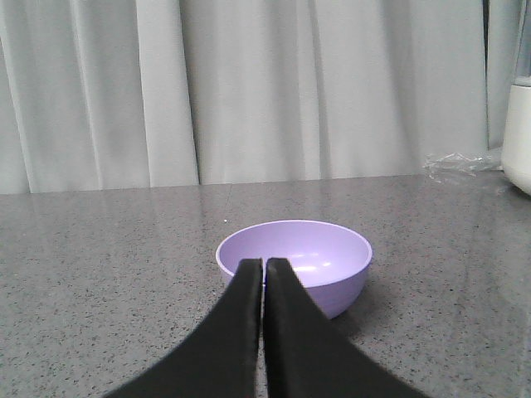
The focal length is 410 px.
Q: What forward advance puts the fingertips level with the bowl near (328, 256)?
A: Around 24.4 centimetres forward.
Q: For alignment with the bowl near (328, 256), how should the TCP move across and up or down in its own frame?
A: It's 6.3 centimetres to the right and 13.5 centimetres down in the gripper's frame.
